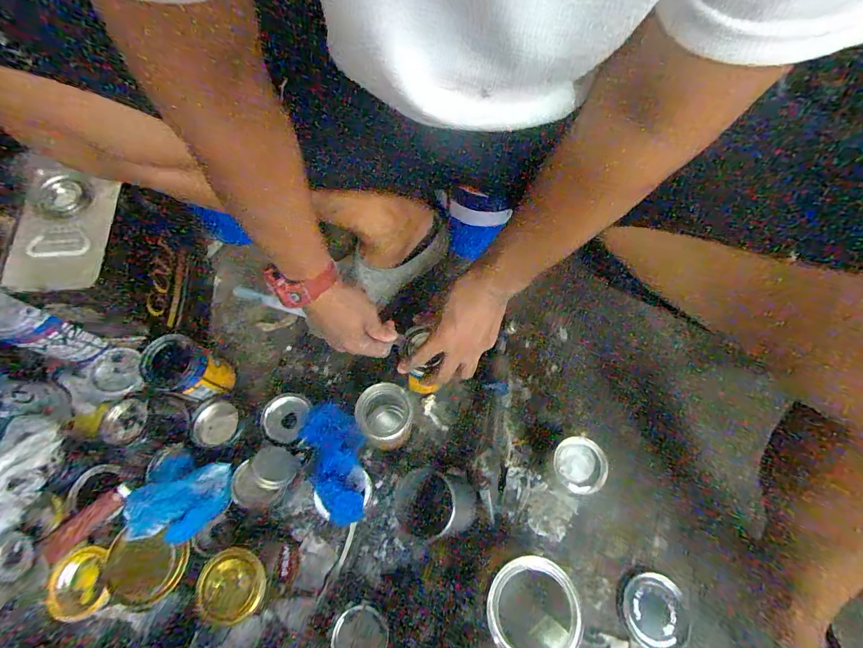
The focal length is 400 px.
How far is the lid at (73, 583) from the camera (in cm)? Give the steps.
Endpoints: (78, 547), (78, 621)
Real span ≈ 8.8 cm
Span in the image = 621 - 547 = 74 px
Depth = focal length * real span / span in the image = 400 * 8.8 / 74 = 47.6 cm
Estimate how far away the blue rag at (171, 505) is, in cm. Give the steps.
Endpoints: (125, 501), (231, 500)
Real span ≈ 13.0 cm
Span in the image = sqrt((231 - 125)^2 + (501 - 500)^2) = 106 px
Depth = focal length * real span / span in the image = 400 * 13.0 / 106 = 49.1 cm
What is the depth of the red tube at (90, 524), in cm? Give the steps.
Endpoints: (41, 558), (127, 488)
Real span ≈ 13.4 cm
Span in the image = sqrt((127 - 41)^2 + (558 - 488)^2) = 111 px
Depth = focal length * real span / span in the image = 400 * 13.4 / 111 = 48.3 cm
